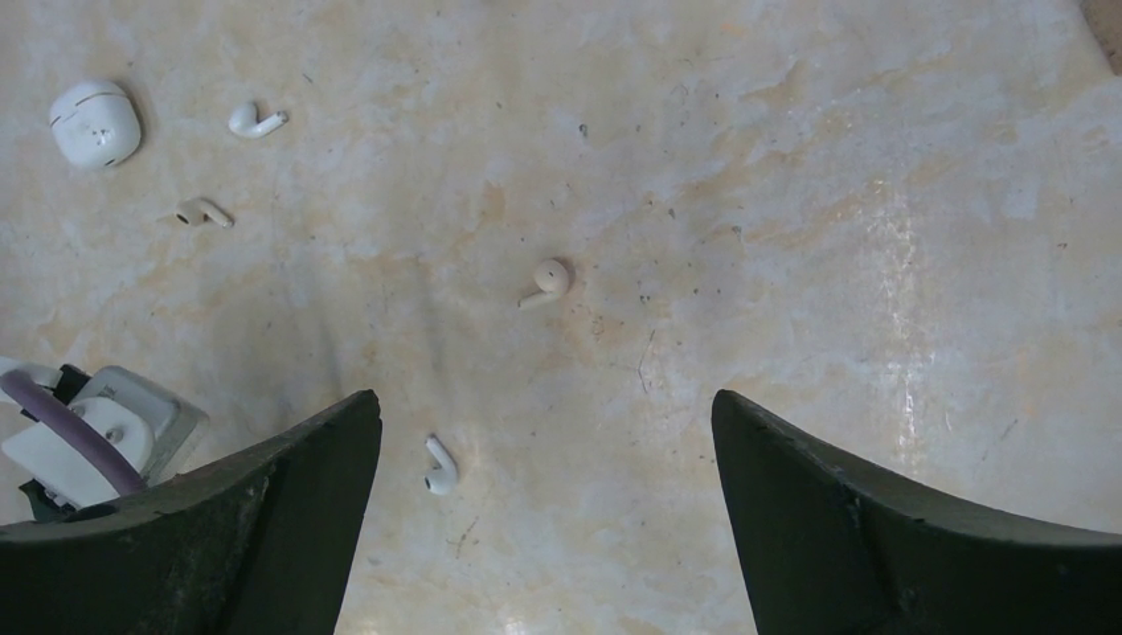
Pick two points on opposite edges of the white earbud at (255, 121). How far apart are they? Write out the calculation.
Actual size ≈ 2.4 cm
Endpoints: (232, 115), (276, 128)
Size in pixels = √((276 − 232)² + (128 − 115)²) = 46 px
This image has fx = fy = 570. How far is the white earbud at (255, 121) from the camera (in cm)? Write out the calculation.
Distance = focal length × actual size ÷ size in pixels = 570 × 2.4 ÷ 46 = 29.7 cm
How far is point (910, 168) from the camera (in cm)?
22.9
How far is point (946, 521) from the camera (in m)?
0.068
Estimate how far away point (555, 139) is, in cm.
27.1
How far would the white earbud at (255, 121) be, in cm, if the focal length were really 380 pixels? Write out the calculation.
Distance = focal length × actual size ÷ size in pixels = 380 × 2.4 ÷ 46 = 19.8 cm
